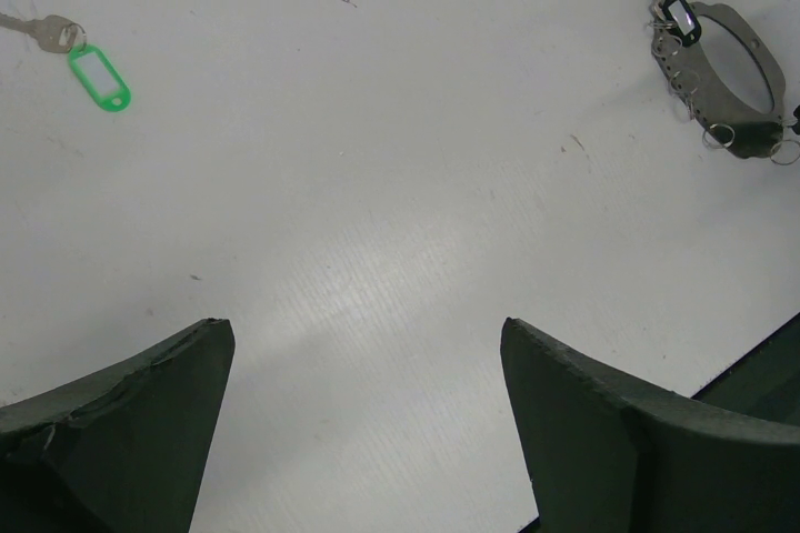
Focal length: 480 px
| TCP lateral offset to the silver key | 21.2 centimeters to the left |
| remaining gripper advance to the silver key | 24.3 centimeters |
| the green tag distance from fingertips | 29.3 centimeters |
